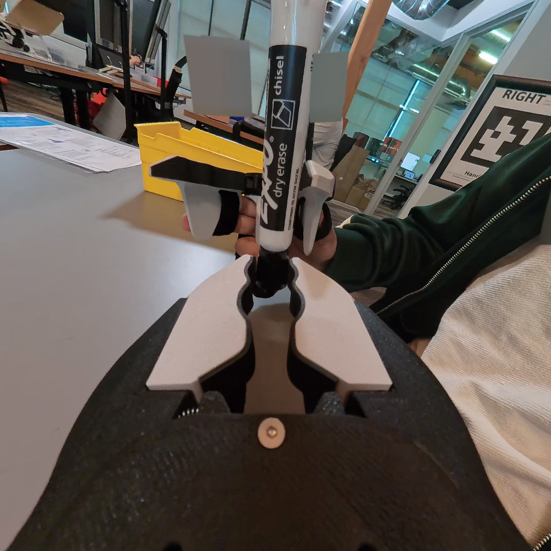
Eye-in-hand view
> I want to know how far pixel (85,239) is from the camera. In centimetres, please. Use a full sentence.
From the lens, pixel (85,239) is about 26.5 centimetres away.
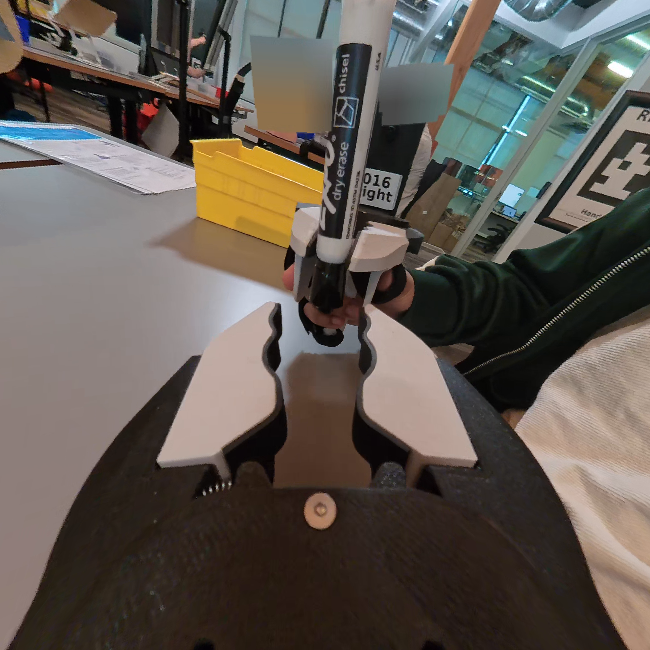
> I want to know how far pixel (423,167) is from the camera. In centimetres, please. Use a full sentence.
From the lens, pixel (423,167) is about 179.7 centimetres away.
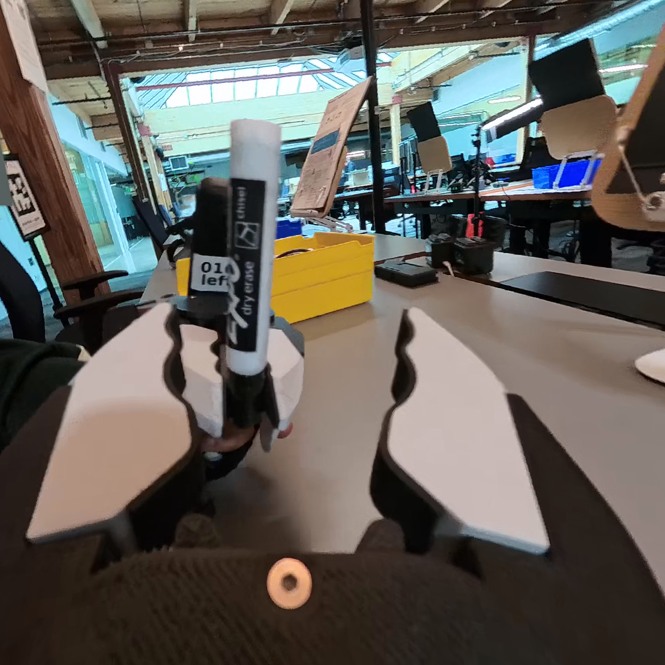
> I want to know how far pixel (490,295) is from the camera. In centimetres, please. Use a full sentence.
From the lens, pixel (490,295) is about 58.2 centimetres away.
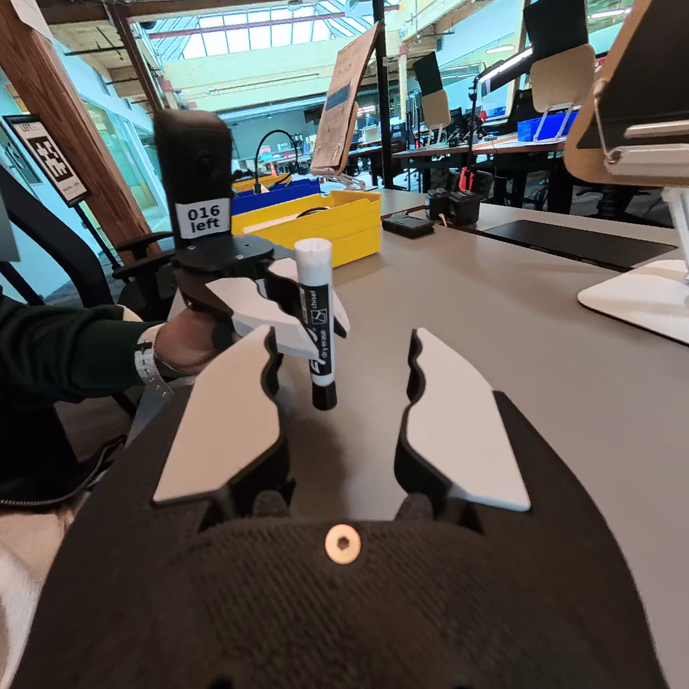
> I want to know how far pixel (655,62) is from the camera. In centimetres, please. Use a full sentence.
From the lens, pixel (655,62) is about 22.1 centimetres away.
